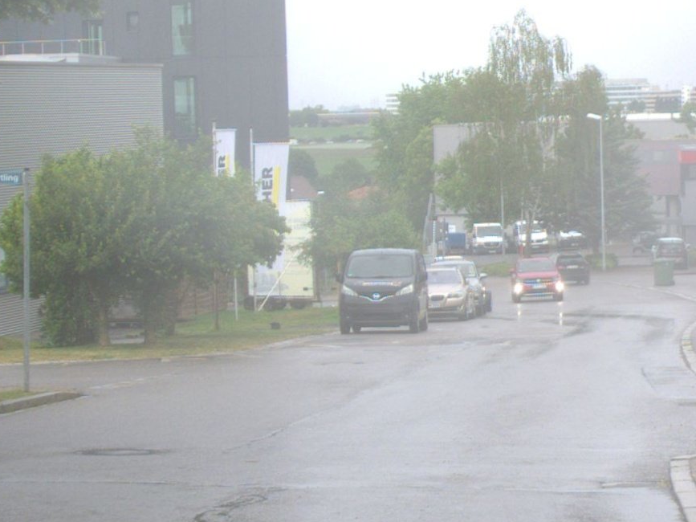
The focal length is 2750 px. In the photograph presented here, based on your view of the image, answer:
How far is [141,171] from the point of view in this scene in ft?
160

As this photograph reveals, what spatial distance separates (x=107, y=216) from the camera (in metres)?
48.0

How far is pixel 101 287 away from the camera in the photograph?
52542 millimetres

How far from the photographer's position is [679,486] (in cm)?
1939
